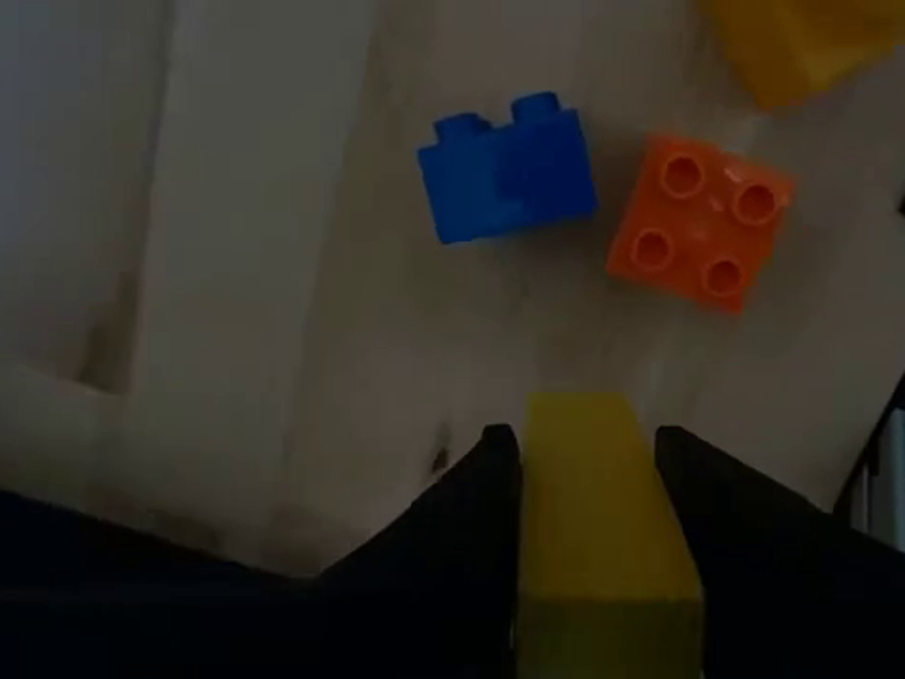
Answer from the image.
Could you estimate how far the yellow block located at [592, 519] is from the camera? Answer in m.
0.087 m

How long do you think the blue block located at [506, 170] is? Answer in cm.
3.1 cm

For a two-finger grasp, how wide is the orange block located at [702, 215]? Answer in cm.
3.1 cm

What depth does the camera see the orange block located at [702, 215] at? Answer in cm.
12.5 cm

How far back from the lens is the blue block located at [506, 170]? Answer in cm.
11.4 cm

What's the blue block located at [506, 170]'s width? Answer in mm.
20 mm

